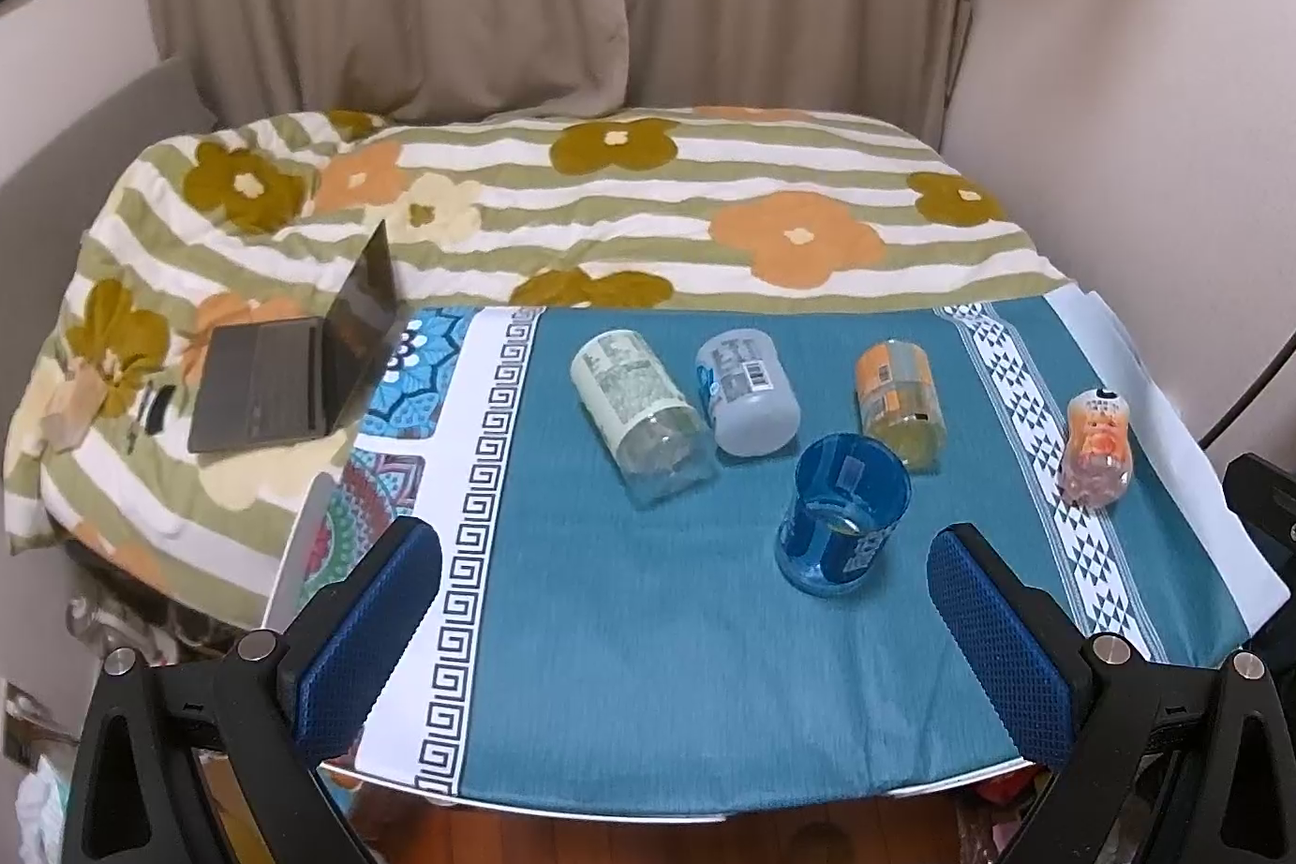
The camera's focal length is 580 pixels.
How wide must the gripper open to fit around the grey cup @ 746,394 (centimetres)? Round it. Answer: 6 cm.
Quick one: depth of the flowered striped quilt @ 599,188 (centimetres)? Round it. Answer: 103 cm.
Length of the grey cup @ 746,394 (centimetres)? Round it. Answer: 9 cm.
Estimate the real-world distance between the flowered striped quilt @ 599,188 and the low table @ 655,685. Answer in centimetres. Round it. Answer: 90 cm.
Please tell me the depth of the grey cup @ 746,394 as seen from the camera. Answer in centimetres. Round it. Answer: 37 cm.
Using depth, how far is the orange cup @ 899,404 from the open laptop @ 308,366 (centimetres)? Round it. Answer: 78 cm.
